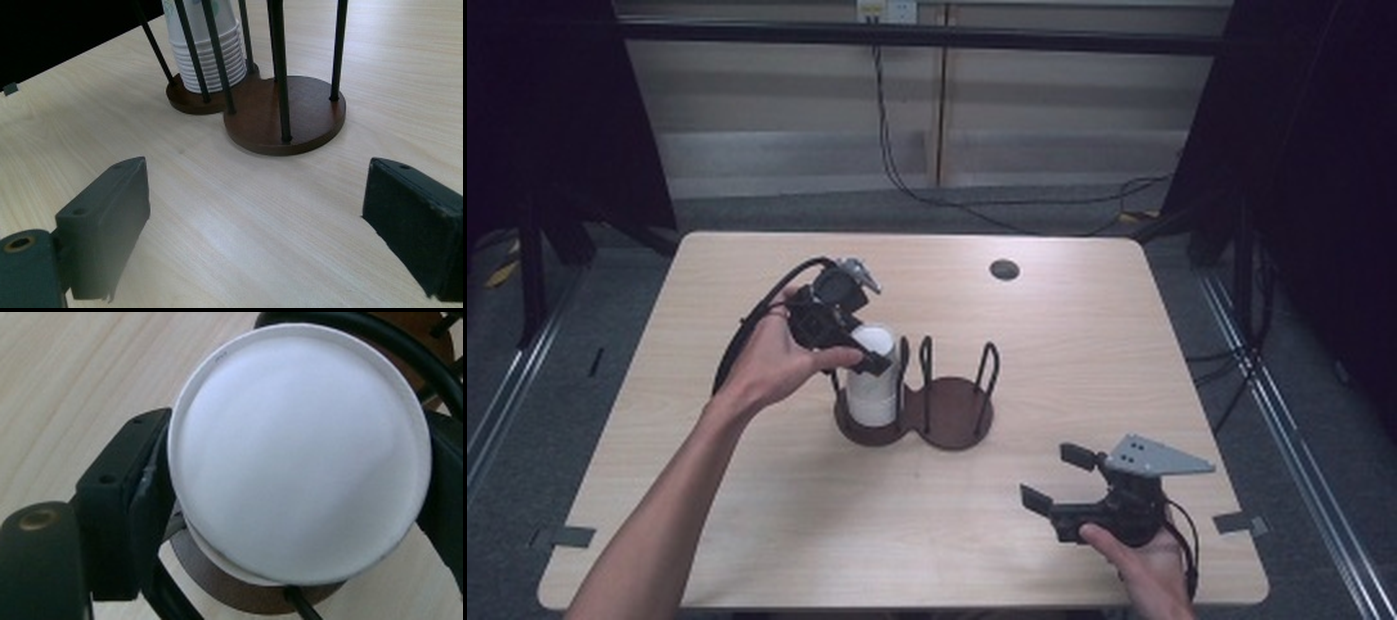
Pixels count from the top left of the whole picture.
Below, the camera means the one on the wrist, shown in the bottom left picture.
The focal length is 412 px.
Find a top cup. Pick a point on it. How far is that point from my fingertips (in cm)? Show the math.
Where the fingertips would meet: pixel (284, 437), depth: about 11.4 cm
Top cup: pixel (293, 419), depth: about 8.1 cm
Forward = object depth - fingertip depth = 8.1 - 11.4 = -3.3 cm
Right of the fingertips: about -0.1 cm
Down from the fingertips: about -0.6 cm
Straight-line distance = sqrt(forward^2 + right^2 + down^2) = sqrt((-3.3)^2 + (-0.1)^2 + (-0.6)^2) = 3.4 cm
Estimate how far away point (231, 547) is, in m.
0.08
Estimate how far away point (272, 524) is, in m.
0.08
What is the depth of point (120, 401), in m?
0.23
